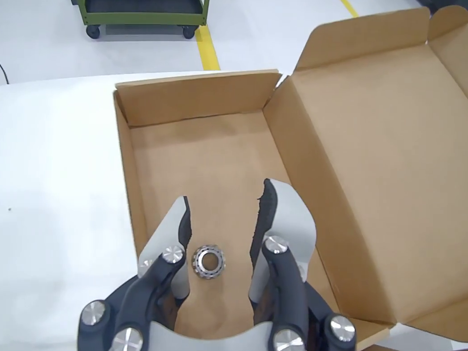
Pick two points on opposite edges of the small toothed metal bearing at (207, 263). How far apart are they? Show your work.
Real size ≈ 3.5 cm
Edge pixels: (206, 245), (209, 279)
Size in the image = √((209 − 206)² + (279 − 245)²) = 34 px
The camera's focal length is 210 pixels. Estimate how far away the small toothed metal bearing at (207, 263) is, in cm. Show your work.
Distance from the camera = focal length × real size ÷ size in the image = 210 × 3.5 ÷ 34 = 21.6 cm
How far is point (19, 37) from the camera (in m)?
1.014
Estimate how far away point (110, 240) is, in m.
0.242
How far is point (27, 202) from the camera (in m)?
0.243
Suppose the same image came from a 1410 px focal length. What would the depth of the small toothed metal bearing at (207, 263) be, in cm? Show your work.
Distance from the camera = focal length × real size ÷ size in the image = 1410 × 3.5 ÷ 34 = 145.1 cm
